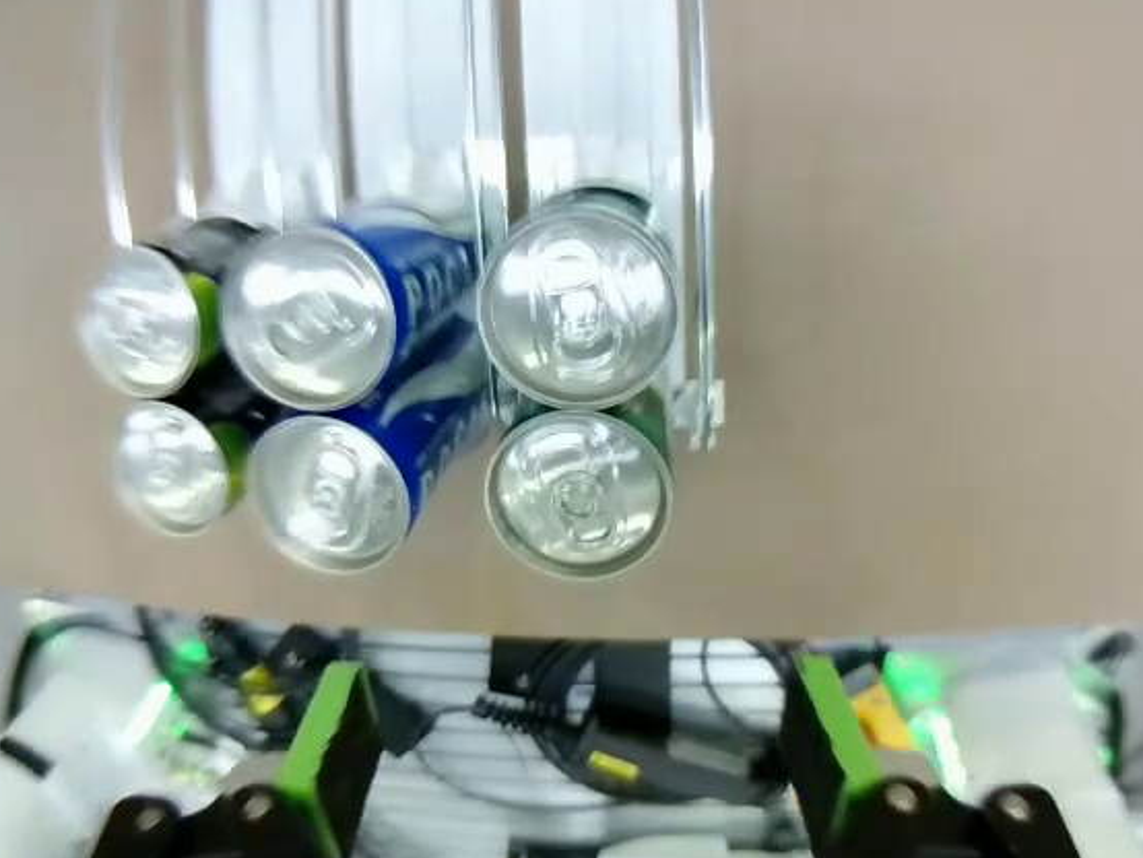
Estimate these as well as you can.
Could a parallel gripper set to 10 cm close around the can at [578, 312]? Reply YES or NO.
YES
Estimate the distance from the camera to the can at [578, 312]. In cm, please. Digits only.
17.9
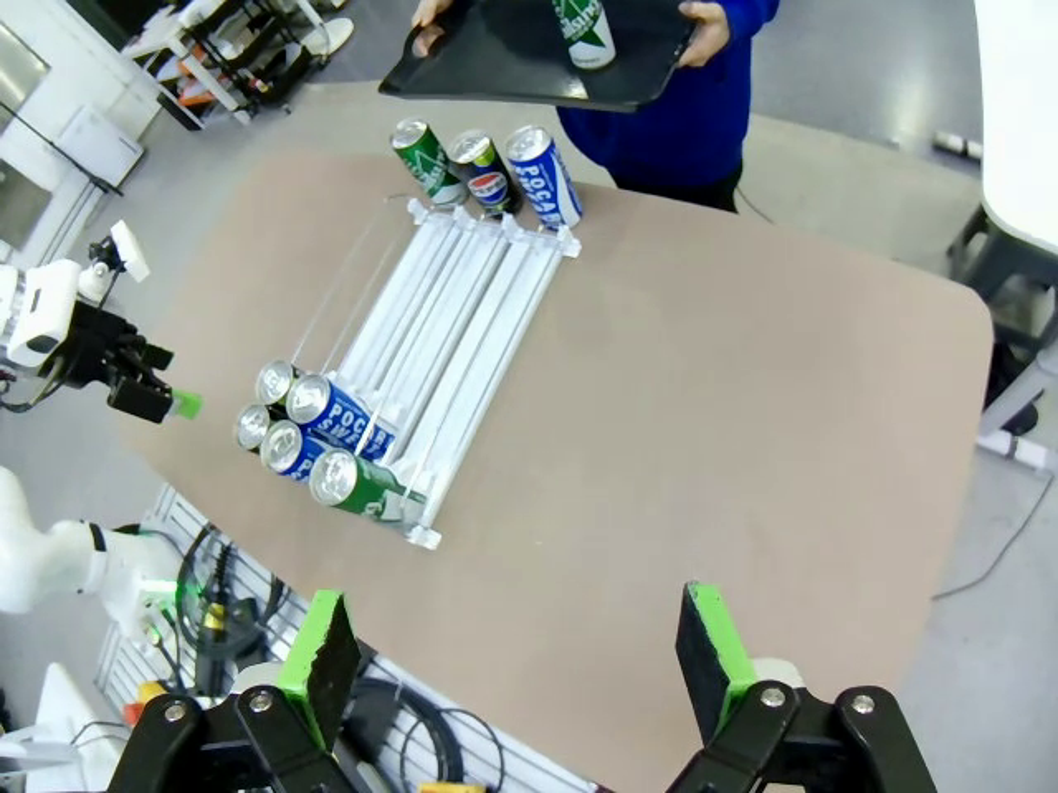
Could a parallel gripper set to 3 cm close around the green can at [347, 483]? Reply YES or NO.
NO
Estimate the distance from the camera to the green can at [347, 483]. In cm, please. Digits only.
50.2
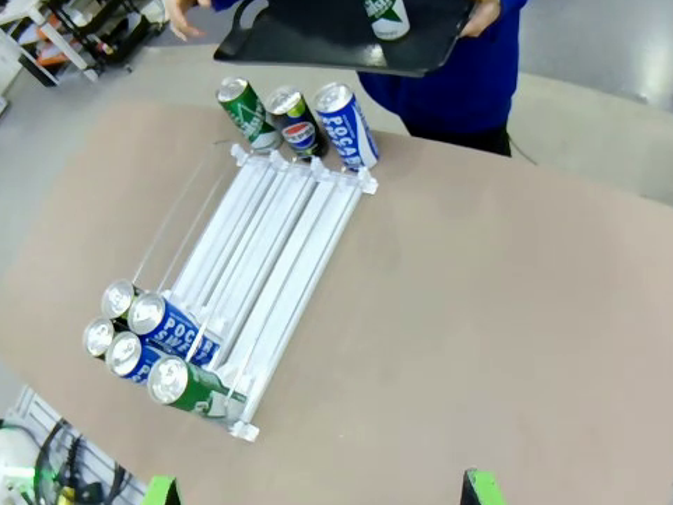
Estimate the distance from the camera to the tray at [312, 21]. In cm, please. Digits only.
70.7
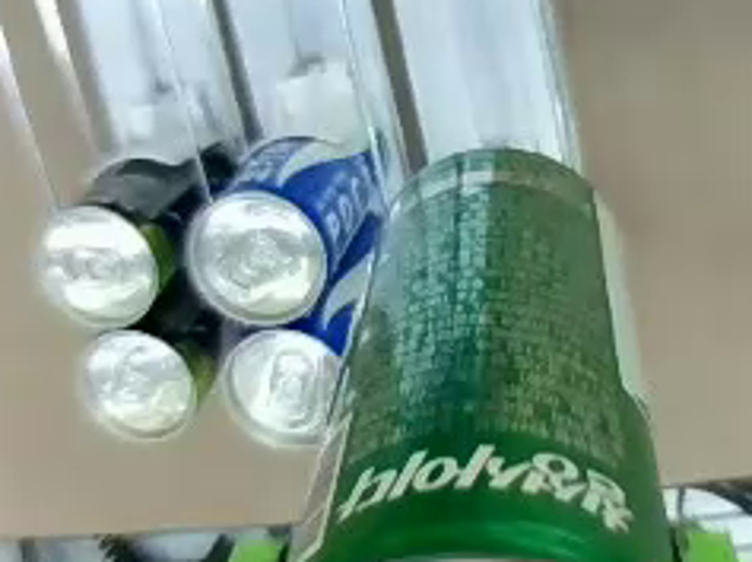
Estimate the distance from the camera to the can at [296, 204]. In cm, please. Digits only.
40.0
